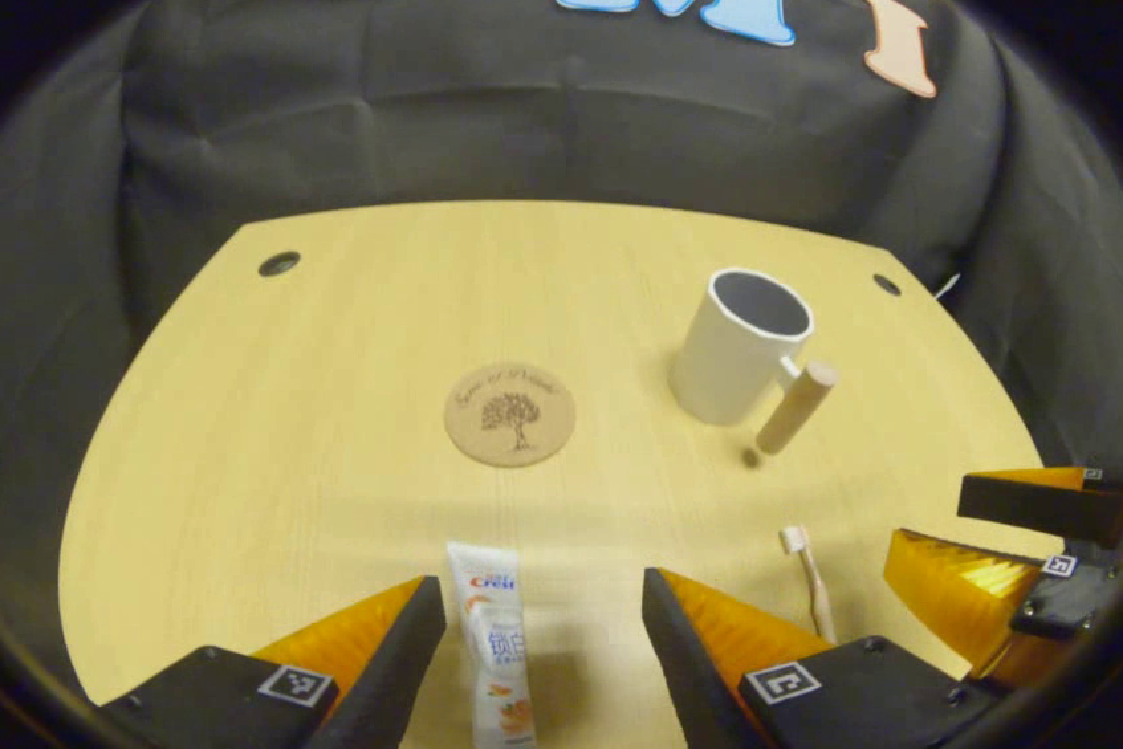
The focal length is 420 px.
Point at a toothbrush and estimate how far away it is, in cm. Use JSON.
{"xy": [794, 536], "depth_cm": 24.4}
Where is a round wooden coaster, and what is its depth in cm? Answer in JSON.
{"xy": [512, 403], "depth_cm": 31.5}
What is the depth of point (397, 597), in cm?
12.3
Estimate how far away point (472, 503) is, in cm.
26.0
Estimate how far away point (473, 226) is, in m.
0.527
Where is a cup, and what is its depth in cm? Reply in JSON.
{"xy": [724, 337], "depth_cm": 25.8}
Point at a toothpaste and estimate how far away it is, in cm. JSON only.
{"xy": [483, 566], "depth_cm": 21.3}
